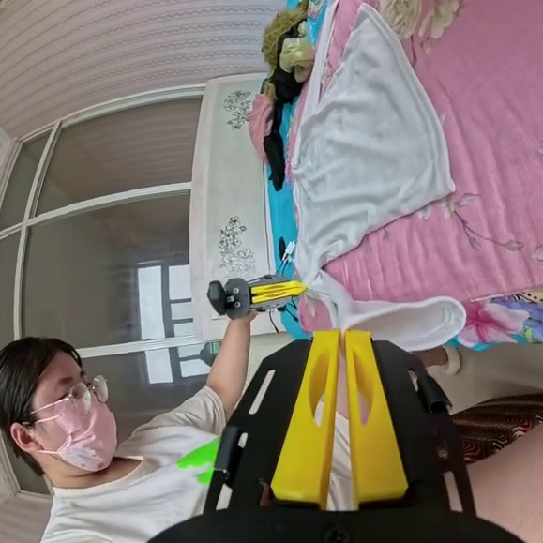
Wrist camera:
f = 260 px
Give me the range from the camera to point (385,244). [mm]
352 mm.
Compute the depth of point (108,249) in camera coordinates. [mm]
1586 mm.
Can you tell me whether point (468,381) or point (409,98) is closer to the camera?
Point (409,98).
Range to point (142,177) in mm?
1688 mm.
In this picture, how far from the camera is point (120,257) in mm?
1576 mm.
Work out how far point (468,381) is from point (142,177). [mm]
2135 mm.
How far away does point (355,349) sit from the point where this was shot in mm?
99 mm.
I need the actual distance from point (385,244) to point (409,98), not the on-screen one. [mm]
202 mm.
